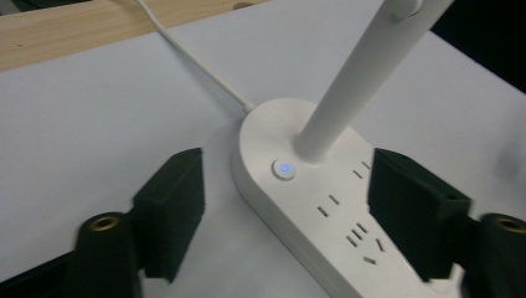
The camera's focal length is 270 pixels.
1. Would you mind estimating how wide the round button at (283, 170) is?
0.016 m
